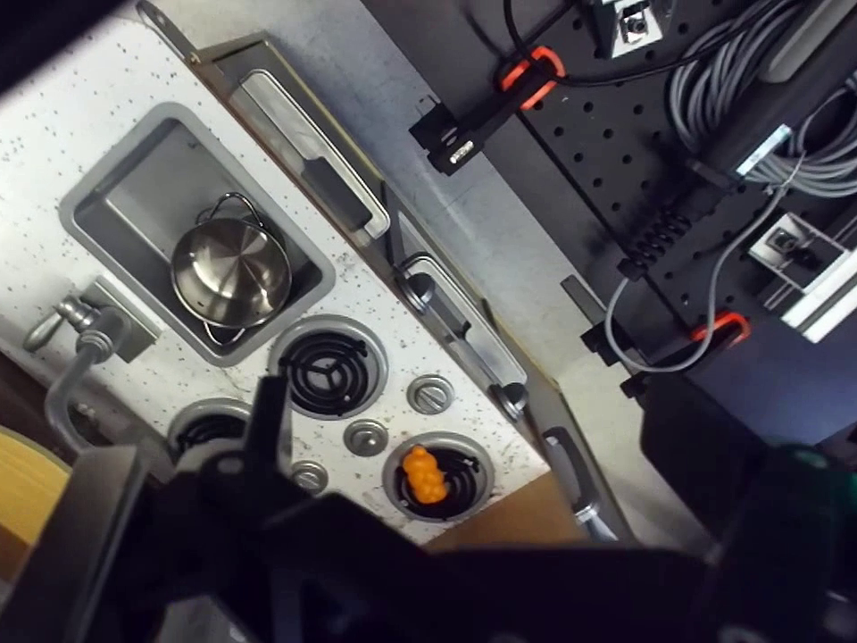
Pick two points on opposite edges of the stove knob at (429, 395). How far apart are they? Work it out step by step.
Real size ~ 5.3 cm
Edges: (407, 395), (453, 395)
Apparent size = 453 - 407 = 46 px
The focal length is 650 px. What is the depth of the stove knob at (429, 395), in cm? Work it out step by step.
Depth = focal length * real size / apparent size = 650 * 5.3 / 46 = 74.9 cm
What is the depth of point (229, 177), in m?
0.699
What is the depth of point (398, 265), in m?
0.843
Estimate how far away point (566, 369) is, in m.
1.422
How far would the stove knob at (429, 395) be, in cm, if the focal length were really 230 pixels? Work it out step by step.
Depth = focal length * real size / apparent size = 230 * 5.3 / 46 = 26.5 cm
